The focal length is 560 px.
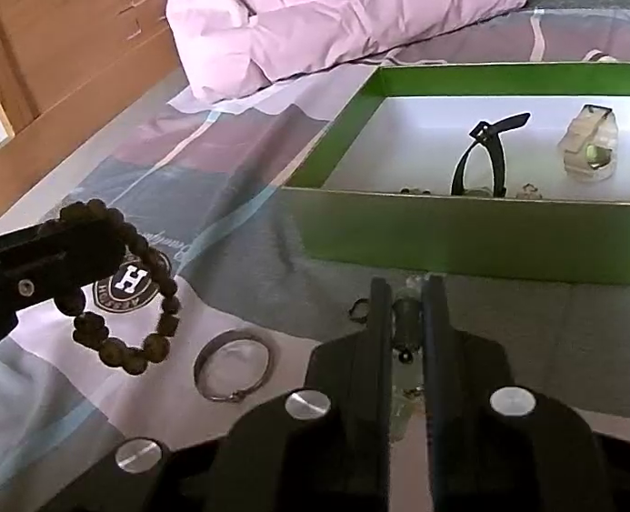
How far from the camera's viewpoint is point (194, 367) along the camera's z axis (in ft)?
1.317

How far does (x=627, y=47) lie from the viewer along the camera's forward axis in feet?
1.894

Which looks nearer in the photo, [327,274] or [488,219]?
[488,219]

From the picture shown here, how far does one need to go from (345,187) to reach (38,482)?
355 mm

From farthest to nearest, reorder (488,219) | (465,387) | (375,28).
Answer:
(375,28) > (488,219) > (465,387)

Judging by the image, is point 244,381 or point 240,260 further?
point 240,260

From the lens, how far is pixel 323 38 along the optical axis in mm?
708

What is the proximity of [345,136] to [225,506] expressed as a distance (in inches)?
17.71

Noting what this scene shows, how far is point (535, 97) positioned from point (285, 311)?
0.300 metres

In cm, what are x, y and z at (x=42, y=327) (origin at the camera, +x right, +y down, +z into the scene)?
(-25.7, 7.6, 48.2)

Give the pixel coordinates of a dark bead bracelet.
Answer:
(128, 279)

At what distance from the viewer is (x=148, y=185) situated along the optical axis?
63.3 cm

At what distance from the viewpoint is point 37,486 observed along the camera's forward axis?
0.350 m

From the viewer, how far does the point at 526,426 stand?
0.073m

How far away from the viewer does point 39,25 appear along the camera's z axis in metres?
0.624

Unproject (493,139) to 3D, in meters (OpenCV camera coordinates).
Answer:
(0.132, -0.085, 0.396)

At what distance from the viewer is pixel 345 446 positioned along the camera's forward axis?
7.9 centimetres

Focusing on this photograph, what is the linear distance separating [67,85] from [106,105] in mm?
73
